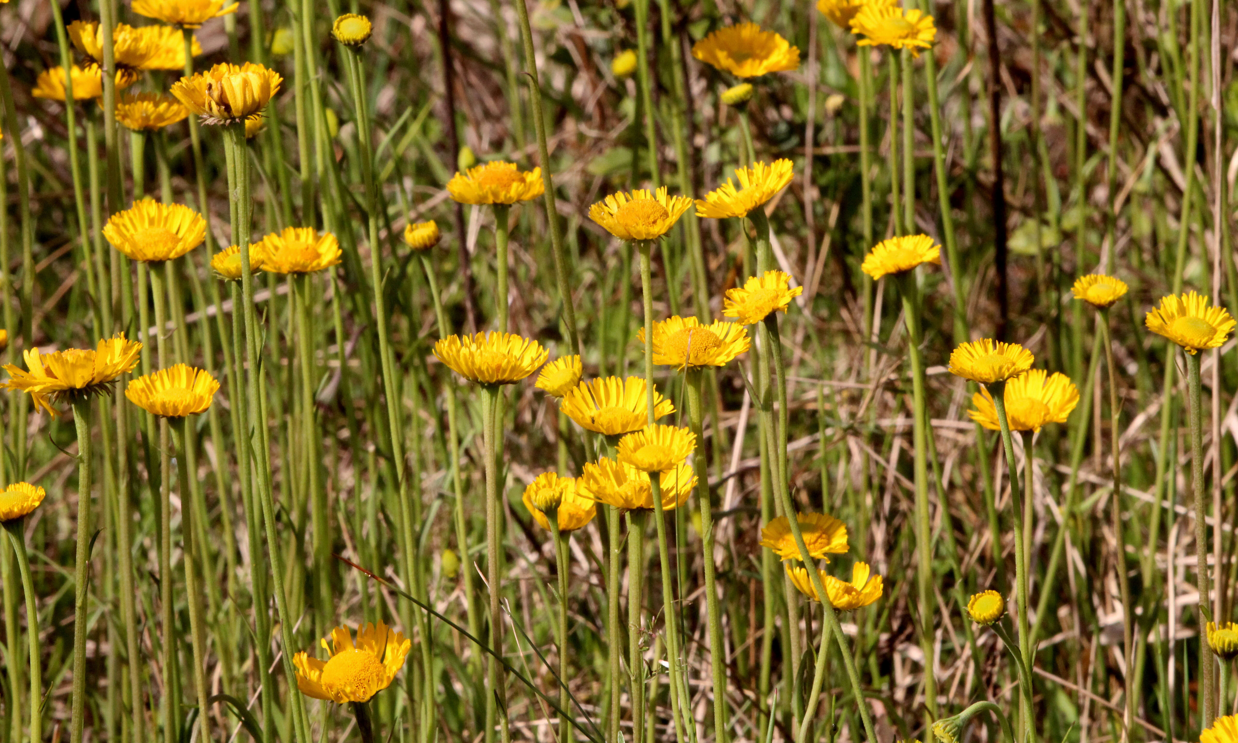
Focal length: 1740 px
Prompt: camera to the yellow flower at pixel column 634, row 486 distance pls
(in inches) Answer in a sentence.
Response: The yellow flower at pixel column 634, row 486 appears at a camera distance of 25.8 inches.

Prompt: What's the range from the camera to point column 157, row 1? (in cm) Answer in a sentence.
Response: The camera sees point column 157, row 1 at a depth of 83.1 centimeters.

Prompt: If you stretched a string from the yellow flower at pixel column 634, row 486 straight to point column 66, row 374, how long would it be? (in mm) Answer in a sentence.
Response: Measured in 3D, the distance from the yellow flower at pixel column 634, row 486 to point column 66, row 374 is 224 millimeters.

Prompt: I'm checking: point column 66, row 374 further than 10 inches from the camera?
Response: yes

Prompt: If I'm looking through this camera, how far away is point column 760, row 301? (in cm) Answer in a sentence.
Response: The estimated depth of point column 760, row 301 from the camera is 67.0 centimeters.

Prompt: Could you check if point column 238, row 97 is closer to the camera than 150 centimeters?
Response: yes

